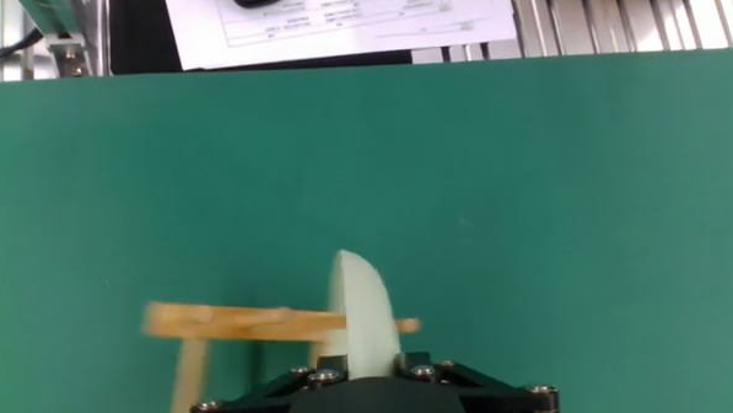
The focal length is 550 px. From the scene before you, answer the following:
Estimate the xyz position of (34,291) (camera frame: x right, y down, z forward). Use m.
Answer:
(-0.247, 0.064, 0.420)

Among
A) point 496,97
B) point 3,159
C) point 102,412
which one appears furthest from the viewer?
point 496,97

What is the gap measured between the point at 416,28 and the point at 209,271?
28.8 centimetres

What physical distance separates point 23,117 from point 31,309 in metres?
0.15

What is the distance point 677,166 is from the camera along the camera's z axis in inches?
20.89

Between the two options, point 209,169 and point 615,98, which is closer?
point 209,169

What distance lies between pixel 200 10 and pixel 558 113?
0.34 metres

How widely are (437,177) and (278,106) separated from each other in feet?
0.50

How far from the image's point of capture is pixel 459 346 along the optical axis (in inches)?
18.06

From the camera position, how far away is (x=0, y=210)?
429 millimetres

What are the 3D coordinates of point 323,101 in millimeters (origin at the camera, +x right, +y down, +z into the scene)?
(-38, -92, 489)

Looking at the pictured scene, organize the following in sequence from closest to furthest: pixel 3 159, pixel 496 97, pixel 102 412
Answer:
pixel 102 412, pixel 3 159, pixel 496 97

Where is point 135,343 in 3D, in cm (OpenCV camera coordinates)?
(-17.4, 10.3, 42.2)

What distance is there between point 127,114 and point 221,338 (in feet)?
0.65

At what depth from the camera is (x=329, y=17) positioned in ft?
1.68

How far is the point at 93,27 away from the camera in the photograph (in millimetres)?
469

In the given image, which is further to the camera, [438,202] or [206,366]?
[438,202]

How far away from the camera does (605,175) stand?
1.695ft

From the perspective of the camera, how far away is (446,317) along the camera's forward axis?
463 millimetres

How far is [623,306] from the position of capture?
0.49 metres

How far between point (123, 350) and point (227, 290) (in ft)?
0.28

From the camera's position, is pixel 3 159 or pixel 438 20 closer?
pixel 3 159

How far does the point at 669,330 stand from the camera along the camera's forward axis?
491mm
